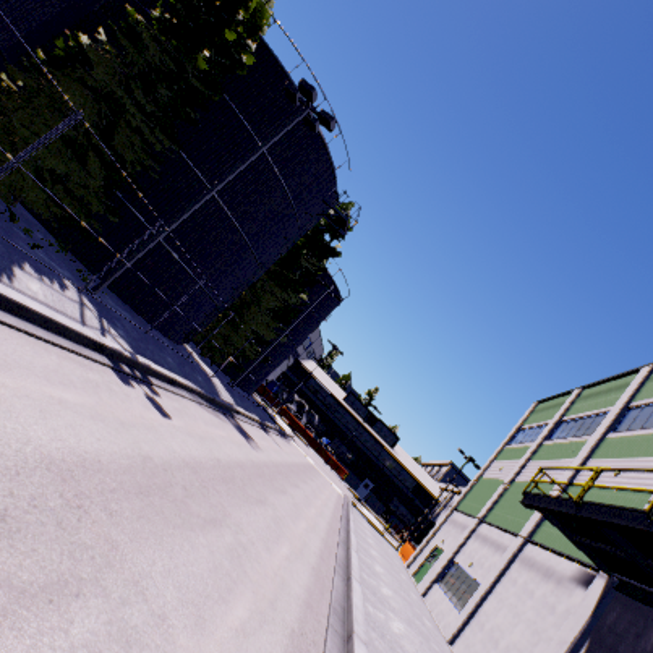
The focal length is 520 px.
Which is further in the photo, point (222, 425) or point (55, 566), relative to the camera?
point (222, 425)

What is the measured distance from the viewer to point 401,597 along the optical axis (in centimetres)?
2287

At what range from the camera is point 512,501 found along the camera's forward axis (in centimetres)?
2878

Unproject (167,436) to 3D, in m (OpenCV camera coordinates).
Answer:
(-3.23, 2.14, 11.03)

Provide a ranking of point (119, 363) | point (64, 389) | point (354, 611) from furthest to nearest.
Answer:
point (119, 363)
point (354, 611)
point (64, 389)

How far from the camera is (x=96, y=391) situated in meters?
9.25

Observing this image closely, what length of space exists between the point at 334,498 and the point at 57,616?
34.2 m

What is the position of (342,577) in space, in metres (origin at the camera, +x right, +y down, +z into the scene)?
(0.43, 6.42, 14.75)

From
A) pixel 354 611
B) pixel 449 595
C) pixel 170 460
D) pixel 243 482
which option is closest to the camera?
pixel 170 460

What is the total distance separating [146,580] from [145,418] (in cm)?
535

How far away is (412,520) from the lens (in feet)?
262

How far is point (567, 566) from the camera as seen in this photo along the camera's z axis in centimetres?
1868

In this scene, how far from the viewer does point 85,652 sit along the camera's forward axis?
4.05m

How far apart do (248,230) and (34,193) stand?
12.1 meters

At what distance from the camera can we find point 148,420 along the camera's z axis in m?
10.7

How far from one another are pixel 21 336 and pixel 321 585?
8.18 metres

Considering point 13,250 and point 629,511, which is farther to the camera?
point 13,250

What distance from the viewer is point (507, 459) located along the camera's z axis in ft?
119

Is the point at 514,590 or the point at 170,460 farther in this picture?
the point at 514,590

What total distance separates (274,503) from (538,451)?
2102 centimetres

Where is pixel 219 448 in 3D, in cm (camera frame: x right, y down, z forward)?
(-297, 322, 1506)

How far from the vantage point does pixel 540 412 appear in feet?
124

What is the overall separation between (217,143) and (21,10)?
11.6m
